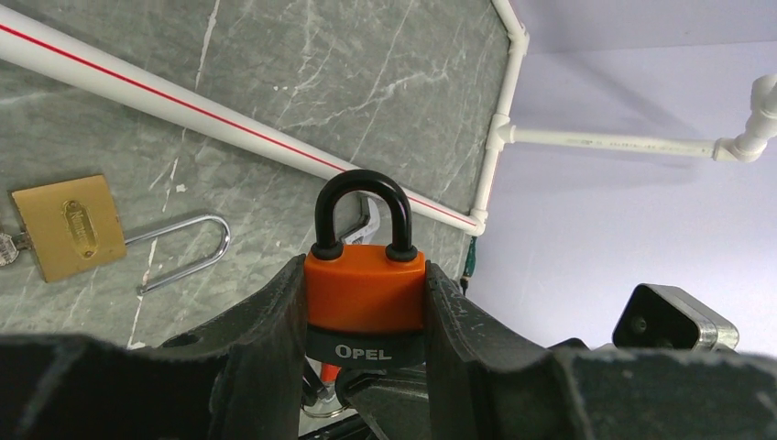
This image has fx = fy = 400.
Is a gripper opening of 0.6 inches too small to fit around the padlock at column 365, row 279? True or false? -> true
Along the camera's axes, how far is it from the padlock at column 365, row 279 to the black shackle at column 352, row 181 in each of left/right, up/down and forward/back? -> left by 0.1 inches, up by 1.2 inches, back by 0.2 inches
